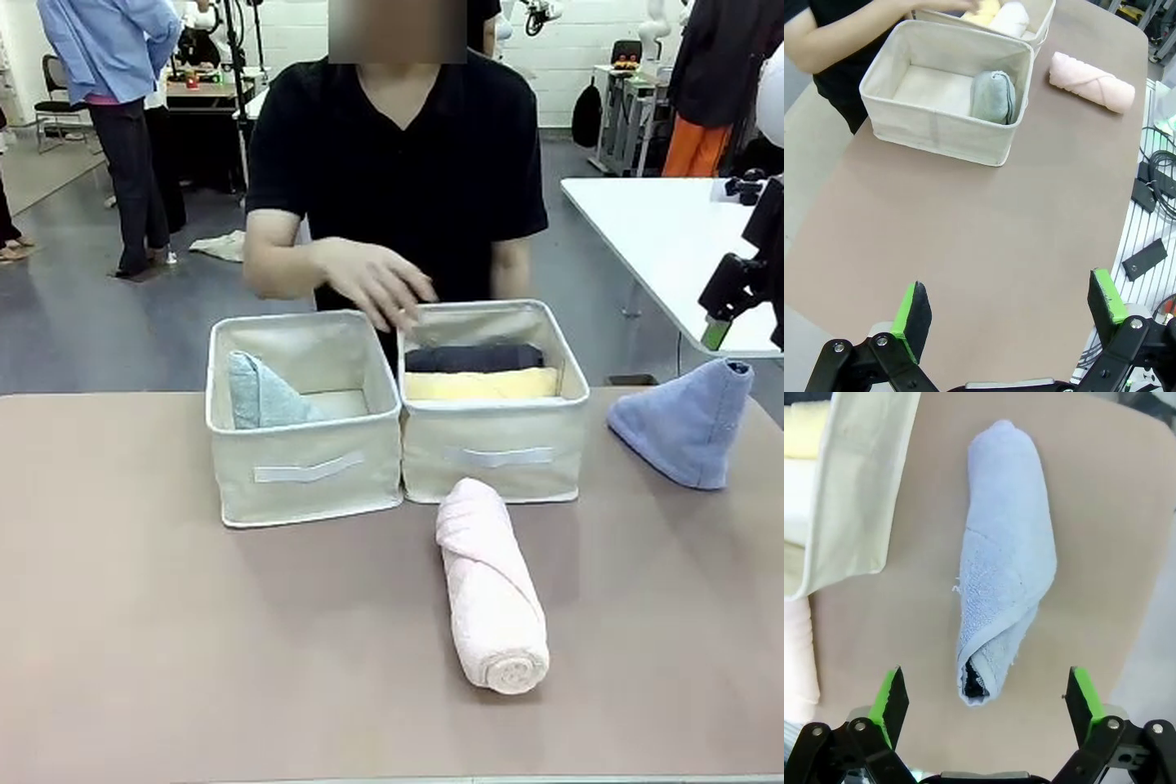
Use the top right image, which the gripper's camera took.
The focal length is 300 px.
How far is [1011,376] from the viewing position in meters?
0.46

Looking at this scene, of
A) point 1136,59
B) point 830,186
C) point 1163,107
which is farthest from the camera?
point 1163,107

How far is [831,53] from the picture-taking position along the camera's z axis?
47.5 cm

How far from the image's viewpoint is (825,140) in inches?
59.11

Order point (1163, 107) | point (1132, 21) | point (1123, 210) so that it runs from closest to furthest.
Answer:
point (1123, 210)
point (1163, 107)
point (1132, 21)

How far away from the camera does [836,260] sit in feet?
1.62

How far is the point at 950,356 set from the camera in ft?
1.53

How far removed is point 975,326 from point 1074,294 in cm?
19.6

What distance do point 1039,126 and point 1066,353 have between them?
1.543 ft

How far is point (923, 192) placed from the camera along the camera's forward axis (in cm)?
55.5

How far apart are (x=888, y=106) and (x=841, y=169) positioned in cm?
18.2

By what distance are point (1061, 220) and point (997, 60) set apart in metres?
0.36

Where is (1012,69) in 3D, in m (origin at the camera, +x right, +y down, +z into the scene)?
(0.072, -0.272, 0.597)

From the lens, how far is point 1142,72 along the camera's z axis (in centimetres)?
74.6

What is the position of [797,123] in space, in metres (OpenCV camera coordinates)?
(-1.101, -0.445, 1.516)

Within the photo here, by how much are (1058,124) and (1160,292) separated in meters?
0.54

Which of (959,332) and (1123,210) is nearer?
(959,332)

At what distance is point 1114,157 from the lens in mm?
632

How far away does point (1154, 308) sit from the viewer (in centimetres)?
67.3

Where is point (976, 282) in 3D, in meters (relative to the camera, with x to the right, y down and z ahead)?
(-0.006, 0.155, 0.512)

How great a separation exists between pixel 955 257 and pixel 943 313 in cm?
10.4

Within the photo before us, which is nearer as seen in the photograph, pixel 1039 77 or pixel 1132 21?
pixel 1039 77
